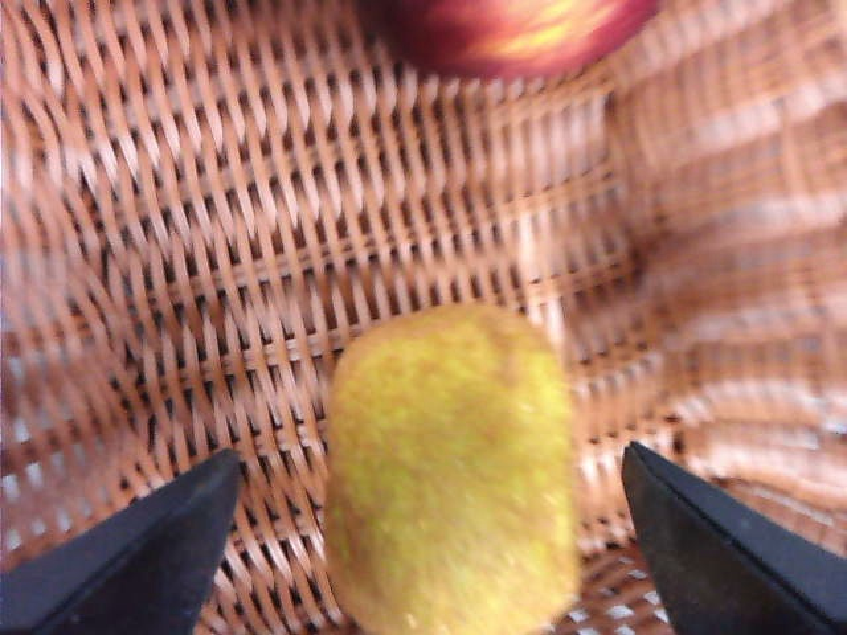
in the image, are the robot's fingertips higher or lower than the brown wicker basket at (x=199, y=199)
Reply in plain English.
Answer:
The robot's fingertips are lower in the image.
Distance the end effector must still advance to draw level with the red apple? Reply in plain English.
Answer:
Approximately 16 millimetres.
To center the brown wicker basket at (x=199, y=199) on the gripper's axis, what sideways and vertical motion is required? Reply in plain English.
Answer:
58 millimetres left and 47 millimetres up in the gripper frame.
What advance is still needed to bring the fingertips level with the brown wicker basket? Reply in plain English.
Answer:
Still 42 millimetres.
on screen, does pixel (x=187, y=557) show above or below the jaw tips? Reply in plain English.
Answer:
In the frame, pixel (x=187, y=557) is below the jaw tips.
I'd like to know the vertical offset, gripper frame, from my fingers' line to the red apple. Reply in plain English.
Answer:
Just 82 millimetres up.
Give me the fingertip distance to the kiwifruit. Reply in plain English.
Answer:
I estimate 18 millimetres.
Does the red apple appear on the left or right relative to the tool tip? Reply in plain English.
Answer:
Right, that's it.
